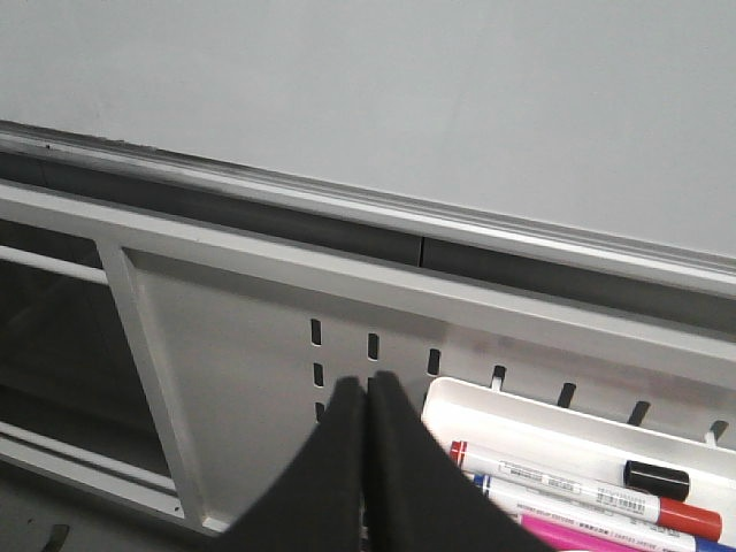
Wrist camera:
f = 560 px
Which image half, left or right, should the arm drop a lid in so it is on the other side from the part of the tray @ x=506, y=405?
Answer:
left
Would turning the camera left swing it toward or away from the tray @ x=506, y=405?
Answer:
away from
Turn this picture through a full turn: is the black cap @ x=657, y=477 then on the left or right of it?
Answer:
right
